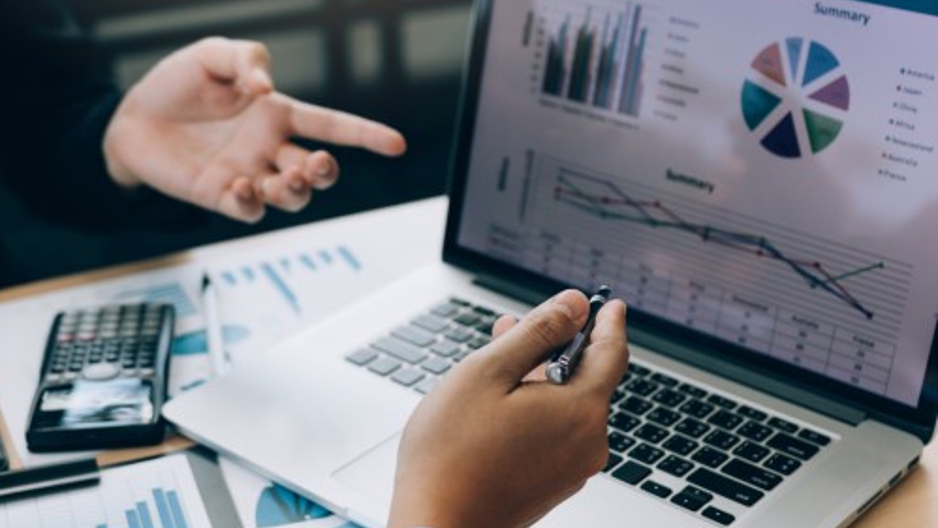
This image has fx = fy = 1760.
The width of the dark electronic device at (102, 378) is 8.9 centimetres.
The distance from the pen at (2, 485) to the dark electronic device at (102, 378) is 10.6 centimetres.
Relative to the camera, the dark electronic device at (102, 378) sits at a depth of 109.2 centimetres.
